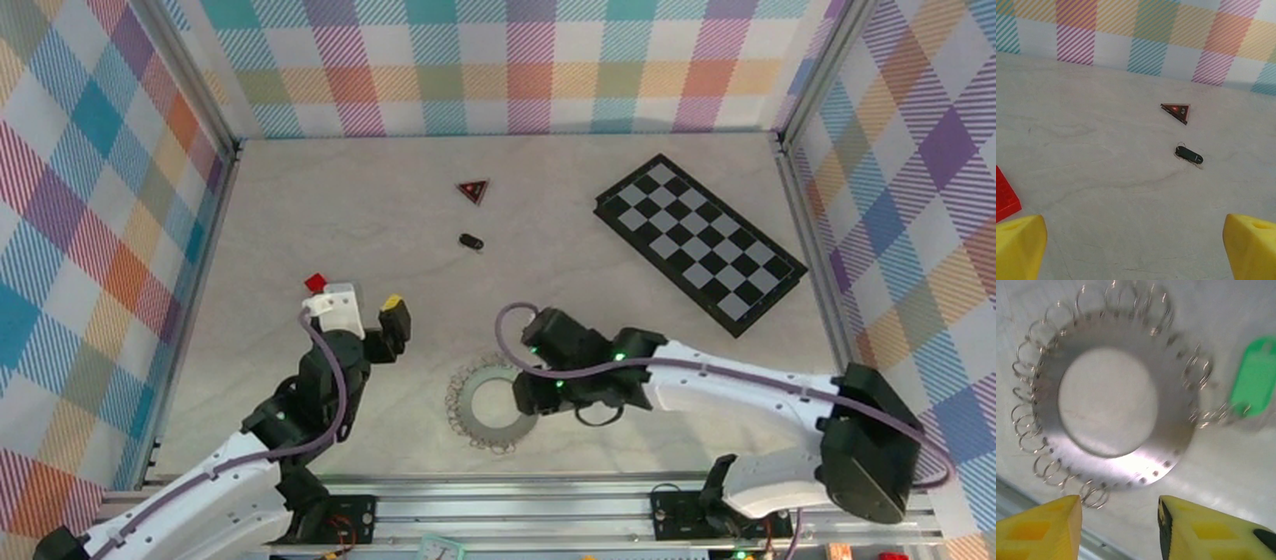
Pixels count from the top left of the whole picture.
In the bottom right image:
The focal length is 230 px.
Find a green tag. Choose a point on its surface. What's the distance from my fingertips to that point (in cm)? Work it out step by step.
Where the fingertips would meet: pixel (1119, 507), depth ~ 9.3 cm
Green tag: pixel (1257, 376), depth ~ 14.0 cm
Forward = object depth - fingertip depth = 14.0 - 9.3 = 4.7 cm
Right of the fingertips ~ 8.6 cm
Down from the fingertips ~ -6.2 cm
Total distance = sqrt(forward**2 + right**2 + down**2) = sqrt(4.7**2 + 8.6**2 + (-6.2)**2) = 11.6 cm
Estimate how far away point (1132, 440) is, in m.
0.176
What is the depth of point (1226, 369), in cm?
14.7
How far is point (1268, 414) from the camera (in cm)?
14.2
